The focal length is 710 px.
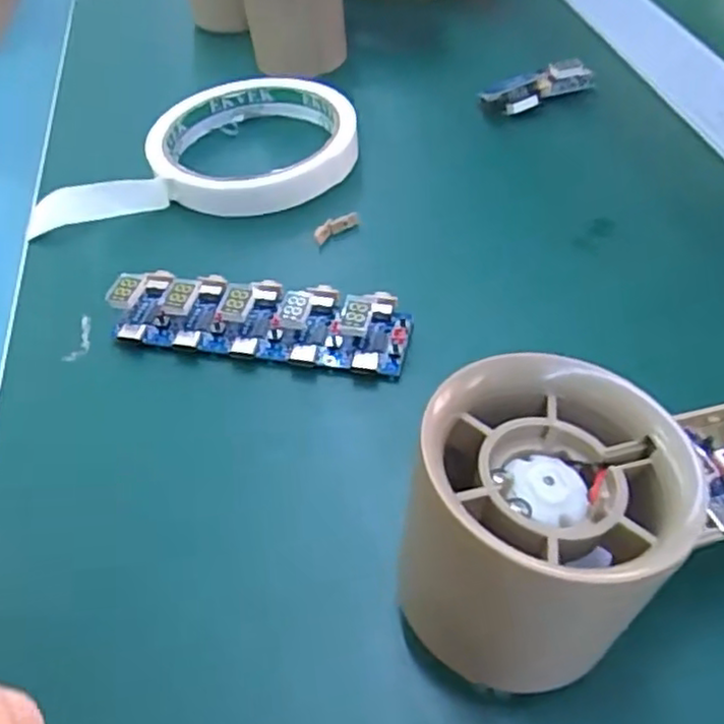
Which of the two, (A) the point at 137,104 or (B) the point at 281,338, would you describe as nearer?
(B) the point at 281,338

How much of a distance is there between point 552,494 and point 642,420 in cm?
2.7

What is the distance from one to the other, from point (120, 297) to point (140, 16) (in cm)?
87.2

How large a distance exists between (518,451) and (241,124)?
0.851ft

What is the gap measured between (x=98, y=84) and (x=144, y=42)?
6.15 inches

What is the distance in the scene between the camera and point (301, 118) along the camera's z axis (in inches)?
13.90

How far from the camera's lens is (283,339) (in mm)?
250

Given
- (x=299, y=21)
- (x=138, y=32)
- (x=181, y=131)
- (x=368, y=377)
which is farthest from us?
(x=138, y=32)

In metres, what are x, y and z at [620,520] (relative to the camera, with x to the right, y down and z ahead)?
(0.053, 0.032, 0.144)

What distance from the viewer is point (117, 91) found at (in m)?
1.13

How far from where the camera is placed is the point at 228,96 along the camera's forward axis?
34.9 centimetres

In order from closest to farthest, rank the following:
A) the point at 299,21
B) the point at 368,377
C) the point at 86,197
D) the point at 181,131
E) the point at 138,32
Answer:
the point at 368,377 < the point at 86,197 < the point at 181,131 < the point at 299,21 < the point at 138,32

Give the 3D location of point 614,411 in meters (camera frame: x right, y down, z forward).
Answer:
(0.057, 0.011, 0.161)

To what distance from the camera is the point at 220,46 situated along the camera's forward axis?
439 mm

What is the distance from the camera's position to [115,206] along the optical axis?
0.31 m

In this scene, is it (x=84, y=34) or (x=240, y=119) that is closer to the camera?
(x=240, y=119)

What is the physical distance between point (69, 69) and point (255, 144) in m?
0.90

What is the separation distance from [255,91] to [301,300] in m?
0.15

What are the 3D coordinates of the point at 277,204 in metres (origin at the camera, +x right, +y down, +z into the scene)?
(-0.037, -0.068, 0.306)

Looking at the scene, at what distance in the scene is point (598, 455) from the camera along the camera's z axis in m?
0.16

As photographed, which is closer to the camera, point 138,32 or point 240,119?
point 240,119

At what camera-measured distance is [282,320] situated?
24.6 cm

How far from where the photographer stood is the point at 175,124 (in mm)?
333
